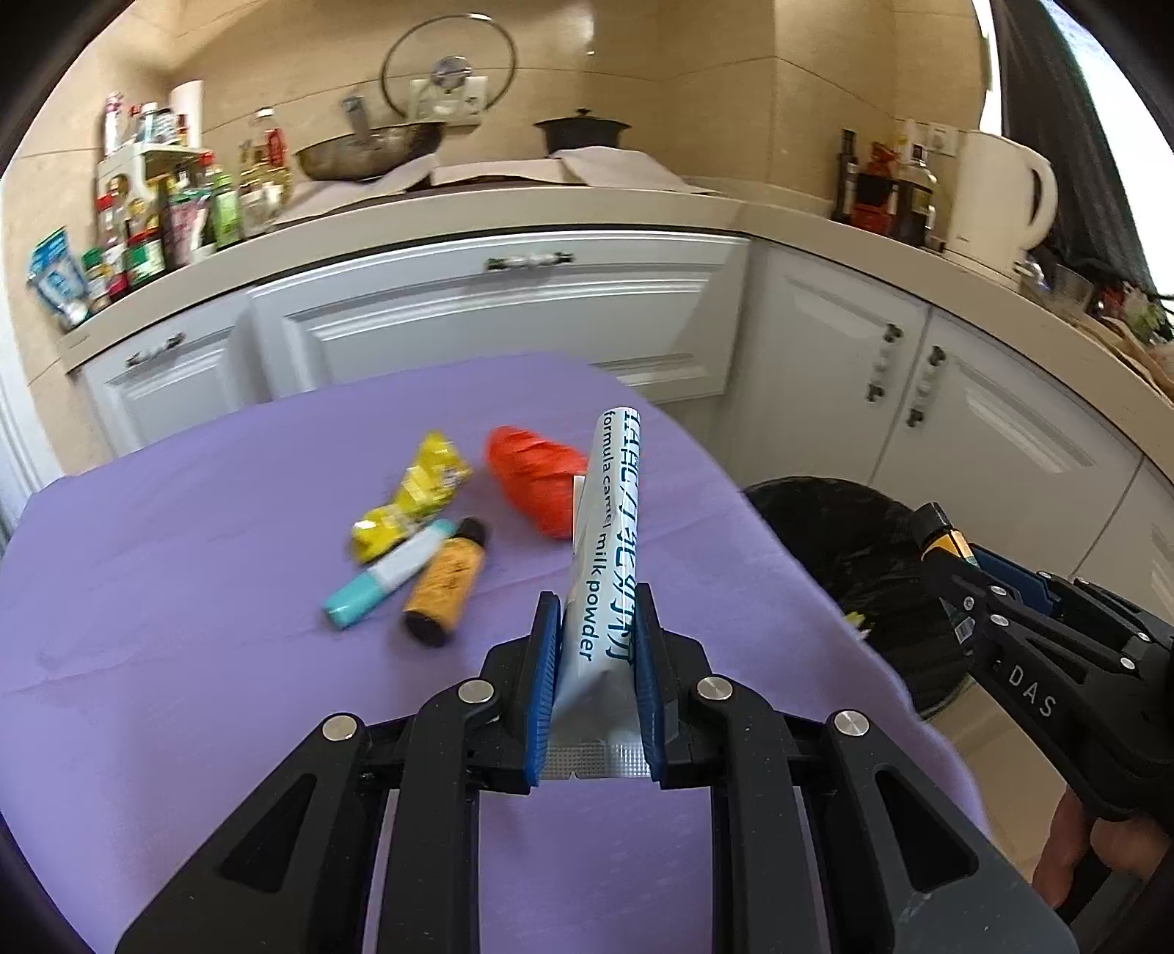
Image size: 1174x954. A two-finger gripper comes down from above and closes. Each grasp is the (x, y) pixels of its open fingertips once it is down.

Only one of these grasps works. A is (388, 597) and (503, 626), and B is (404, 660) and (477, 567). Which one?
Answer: A

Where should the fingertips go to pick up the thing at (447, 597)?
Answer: [[416, 575], [495, 591]]

